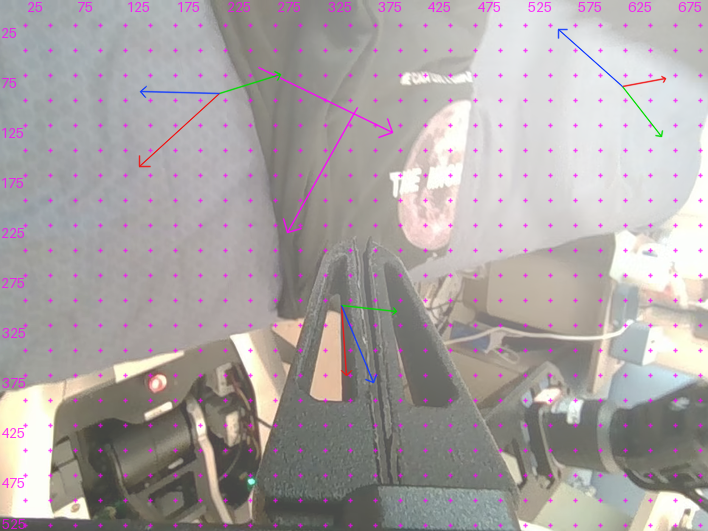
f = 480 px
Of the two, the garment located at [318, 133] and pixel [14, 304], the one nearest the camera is pixel [14, 304].
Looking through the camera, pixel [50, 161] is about 21.3 cm away.
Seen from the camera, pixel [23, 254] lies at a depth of 21.5 cm.
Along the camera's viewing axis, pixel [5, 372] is 23.5 cm out.
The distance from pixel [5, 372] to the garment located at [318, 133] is 22.2 cm.
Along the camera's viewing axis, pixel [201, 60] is 25.6 cm out.
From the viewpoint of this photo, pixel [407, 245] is 43.3 cm away.
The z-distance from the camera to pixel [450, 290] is 161.5 cm.
